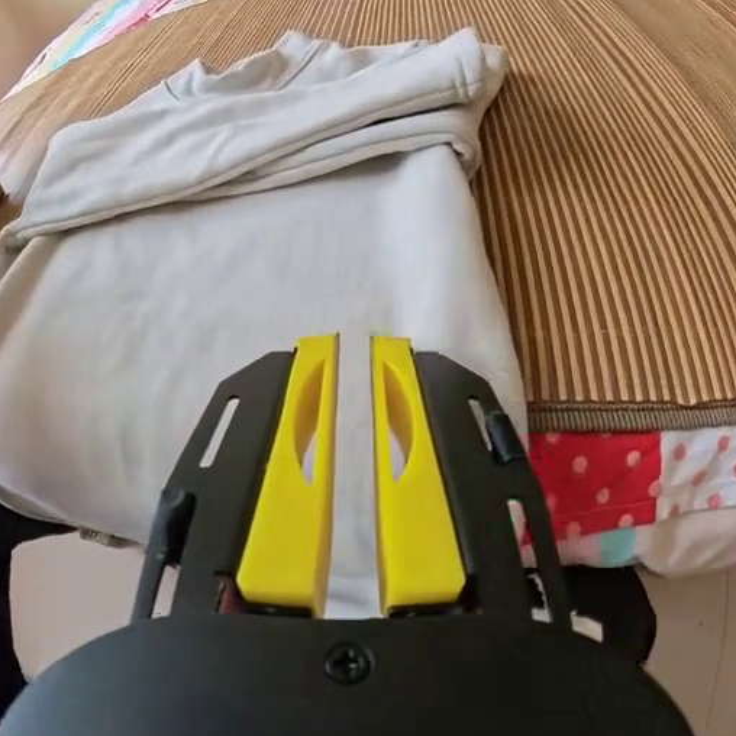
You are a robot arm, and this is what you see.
range to pixel (661, 126) (cm) ... 27.9
proximity winner pixel (97, 81) vs pixel (707, 260) ... pixel (707, 260)
which nearer pixel (502, 109) or pixel (596, 28) ... pixel (502, 109)
dist pixel (502, 109) to pixel (652, 329) (cm) ... 23.4
pixel (652, 329) range from camera (cm) ... 21.0
